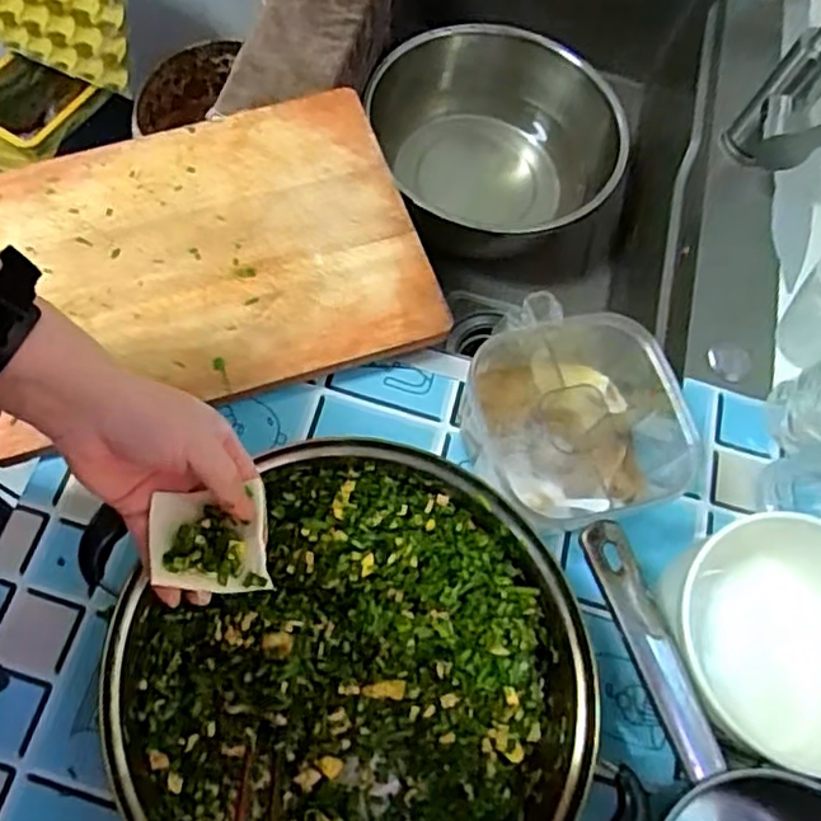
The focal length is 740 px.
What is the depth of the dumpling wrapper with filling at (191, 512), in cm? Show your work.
Edge pixels: (147, 535), (267, 535)
Actual span ≈ 6.5 cm
Apparent span = 267 - 147 = 120 px
Distance from the camera = focal length × actual span / apparent span = 740 × 6.5 / 120 = 40.1 cm
